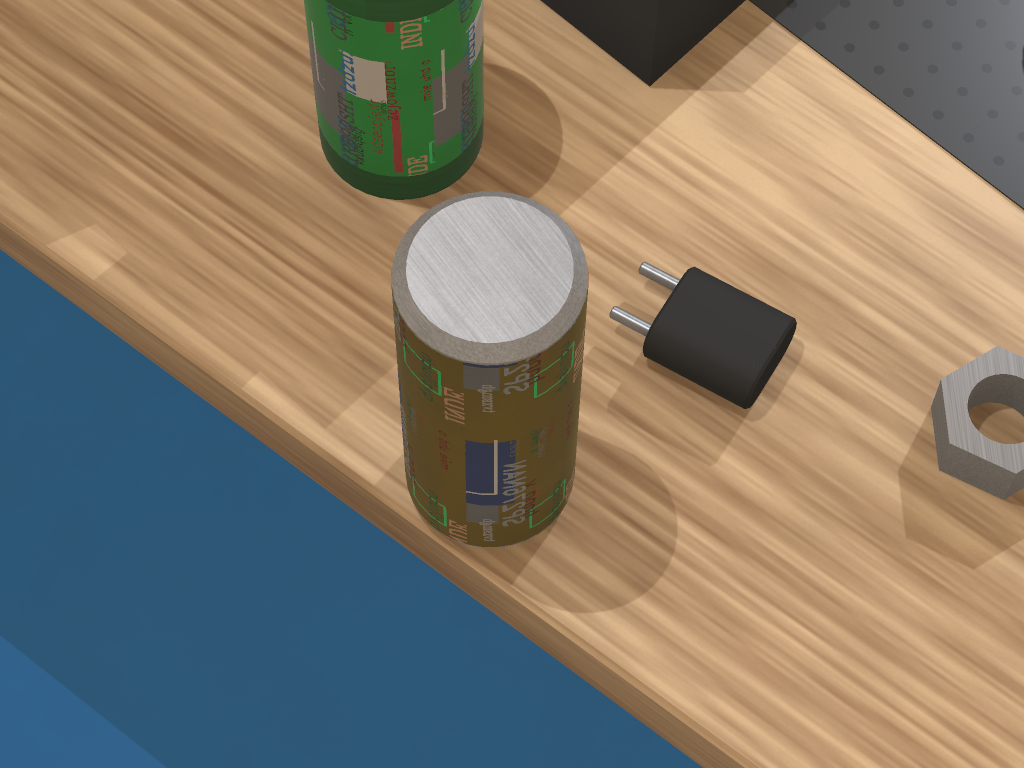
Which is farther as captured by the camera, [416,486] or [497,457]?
[416,486]

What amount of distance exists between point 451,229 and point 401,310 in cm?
2.7

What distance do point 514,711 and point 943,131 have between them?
2.315 ft

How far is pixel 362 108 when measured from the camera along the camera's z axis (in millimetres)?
784

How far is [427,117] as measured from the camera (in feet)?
2.588

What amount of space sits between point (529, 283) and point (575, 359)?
33mm

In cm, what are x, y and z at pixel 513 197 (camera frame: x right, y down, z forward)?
(0.0, -5.1, 67.7)

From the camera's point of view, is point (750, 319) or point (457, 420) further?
point (750, 319)

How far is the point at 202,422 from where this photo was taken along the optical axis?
1.558 metres

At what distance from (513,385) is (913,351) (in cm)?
18.8

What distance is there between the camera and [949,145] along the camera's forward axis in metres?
0.841

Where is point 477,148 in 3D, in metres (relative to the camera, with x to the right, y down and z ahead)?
(-0.012, -0.079, 0.835)

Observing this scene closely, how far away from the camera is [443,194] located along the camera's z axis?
0.832 metres

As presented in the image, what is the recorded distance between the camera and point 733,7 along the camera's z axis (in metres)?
0.862

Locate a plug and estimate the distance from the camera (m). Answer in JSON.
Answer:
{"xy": [713, 334], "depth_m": 0.786}

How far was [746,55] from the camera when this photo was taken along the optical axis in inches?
33.77

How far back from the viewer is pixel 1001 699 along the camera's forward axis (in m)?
0.754

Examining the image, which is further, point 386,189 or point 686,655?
point 386,189
